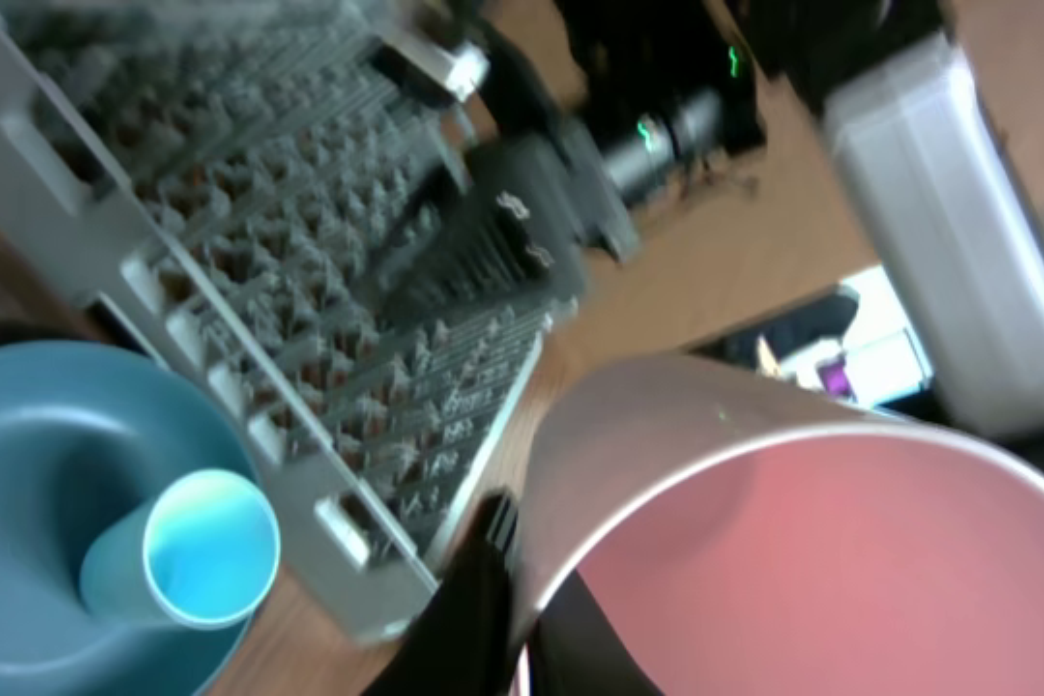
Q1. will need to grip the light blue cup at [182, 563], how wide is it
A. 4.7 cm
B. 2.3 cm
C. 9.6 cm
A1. C.

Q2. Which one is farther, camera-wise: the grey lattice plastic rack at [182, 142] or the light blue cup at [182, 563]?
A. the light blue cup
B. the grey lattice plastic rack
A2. B.

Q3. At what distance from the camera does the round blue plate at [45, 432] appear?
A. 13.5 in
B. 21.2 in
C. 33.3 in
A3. A.

